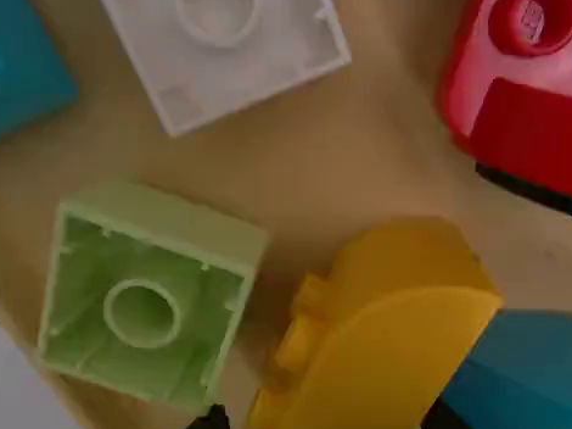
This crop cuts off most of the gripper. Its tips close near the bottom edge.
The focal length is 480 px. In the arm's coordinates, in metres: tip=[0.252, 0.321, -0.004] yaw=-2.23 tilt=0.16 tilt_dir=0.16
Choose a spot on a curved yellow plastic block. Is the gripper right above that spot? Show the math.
Curved yellow plastic block: at (374, 410)
Spot straight below the gripper: (325, 427)
Offset right in the picture ≈ 0.009 m
Offset up in the picture ≈ 0.016 m
Picture right, in the arm's axes = (cos(yaw), sin(yaw)) = (cos(-2.23), sin(-2.23)) = (-0.612, -0.790)
Picture up, in the arm's axes = (-sin(yaw), cos(yaw)) = (0.790, -0.612)
Move = offset right × picture right + offset up × picture up = 0.009 × (-0.612, -0.790) + 0.016 × (0.790, -0.612) = (0.007, -0.017) m
Target = tip + move = (0.252, 0.321) + (0.007, -0.017) = (0.259, 0.304) m
Length of the move = √(0.007² + (-0.017)²) = 0.018 m
Lined up (within 0.02 m)? 0.018 < 0.02, so yes
